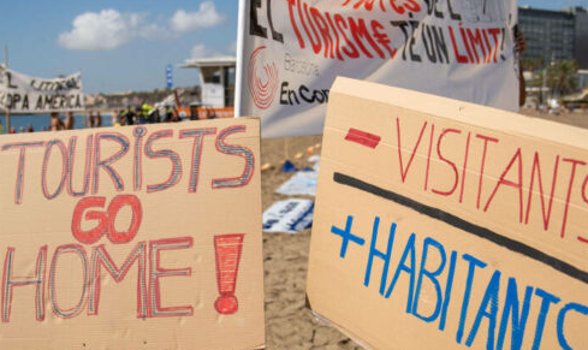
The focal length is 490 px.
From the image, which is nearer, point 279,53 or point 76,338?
point 76,338

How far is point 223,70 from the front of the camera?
25.7m

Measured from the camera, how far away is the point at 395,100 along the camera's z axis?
170 cm

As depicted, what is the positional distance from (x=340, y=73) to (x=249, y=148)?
1.53 m

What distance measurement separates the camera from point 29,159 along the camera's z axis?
6.05 ft

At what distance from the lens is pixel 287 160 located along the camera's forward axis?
12.2 meters

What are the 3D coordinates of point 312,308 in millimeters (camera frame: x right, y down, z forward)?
(62, 493, 1850)

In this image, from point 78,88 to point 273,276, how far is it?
9.53 metres

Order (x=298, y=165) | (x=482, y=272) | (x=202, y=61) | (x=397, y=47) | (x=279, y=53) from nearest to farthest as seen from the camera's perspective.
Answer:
(x=482, y=272), (x=279, y=53), (x=397, y=47), (x=298, y=165), (x=202, y=61)

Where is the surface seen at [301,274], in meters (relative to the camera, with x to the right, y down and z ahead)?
(0.06, 1.01, 5.07)

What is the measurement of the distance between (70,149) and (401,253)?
1276 mm

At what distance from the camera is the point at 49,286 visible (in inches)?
68.6

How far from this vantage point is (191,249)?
171cm

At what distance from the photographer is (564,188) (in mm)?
1408

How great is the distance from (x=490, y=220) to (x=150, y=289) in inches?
44.6

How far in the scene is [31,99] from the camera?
11190mm

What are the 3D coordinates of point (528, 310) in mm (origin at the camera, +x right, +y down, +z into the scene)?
(662, 384, 1464)

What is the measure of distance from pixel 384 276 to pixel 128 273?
889mm

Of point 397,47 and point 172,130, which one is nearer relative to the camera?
point 172,130

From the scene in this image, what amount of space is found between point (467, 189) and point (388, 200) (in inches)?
9.9

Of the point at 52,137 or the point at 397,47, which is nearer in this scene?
the point at 52,137

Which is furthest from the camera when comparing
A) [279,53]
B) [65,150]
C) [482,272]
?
[279,53]

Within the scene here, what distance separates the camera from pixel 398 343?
1664 mm
